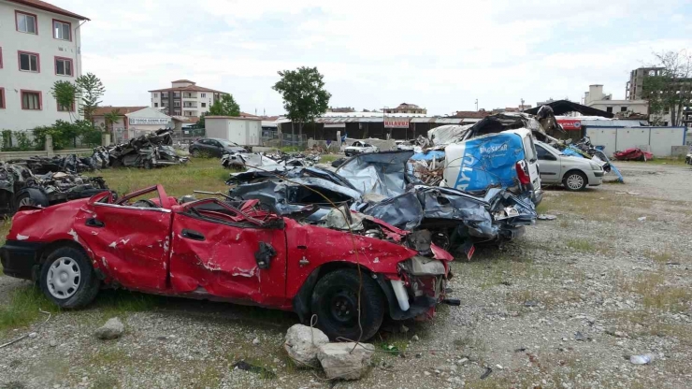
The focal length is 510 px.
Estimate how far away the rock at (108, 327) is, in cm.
455.1
